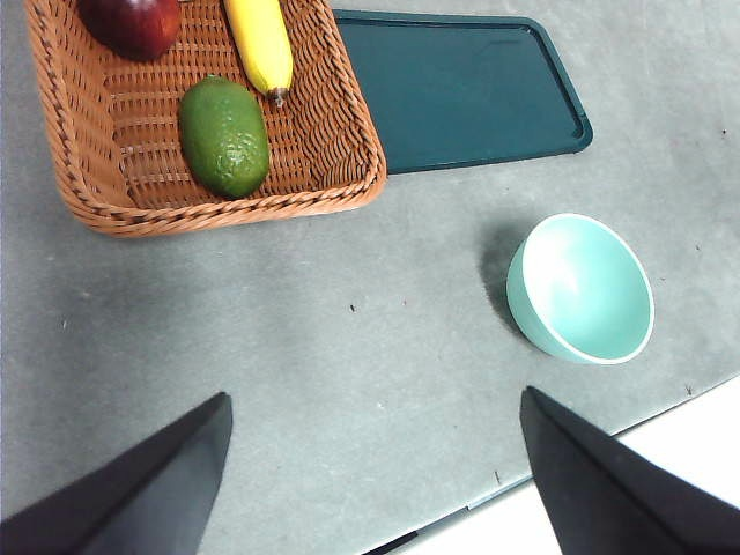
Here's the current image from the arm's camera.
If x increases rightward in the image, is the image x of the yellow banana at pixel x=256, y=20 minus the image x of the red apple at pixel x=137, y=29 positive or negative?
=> positive
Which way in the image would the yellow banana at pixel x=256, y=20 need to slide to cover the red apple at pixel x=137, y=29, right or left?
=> left
